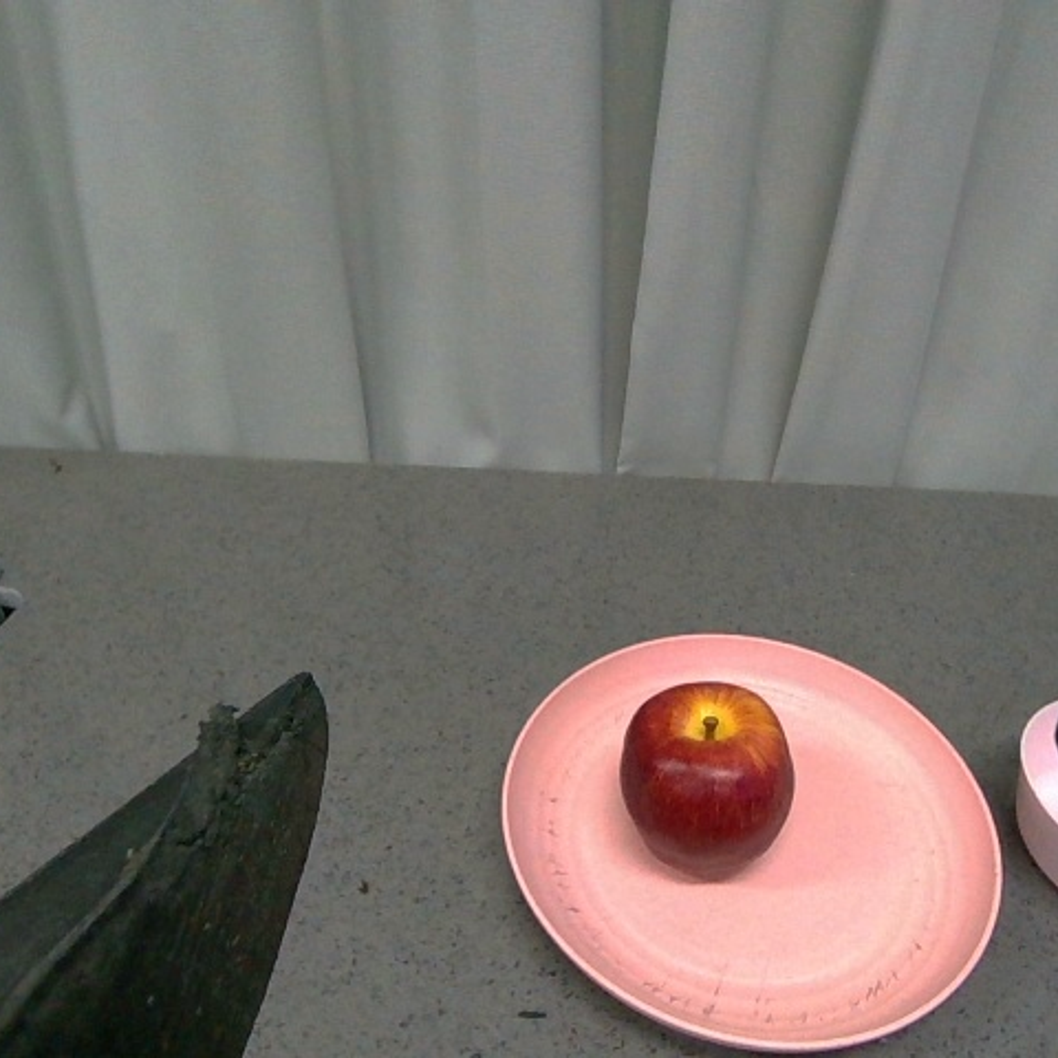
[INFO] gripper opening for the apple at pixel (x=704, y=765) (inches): 3
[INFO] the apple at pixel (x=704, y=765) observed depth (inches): 14
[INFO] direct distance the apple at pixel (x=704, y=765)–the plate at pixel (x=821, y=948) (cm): 10
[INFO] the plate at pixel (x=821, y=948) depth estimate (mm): 375
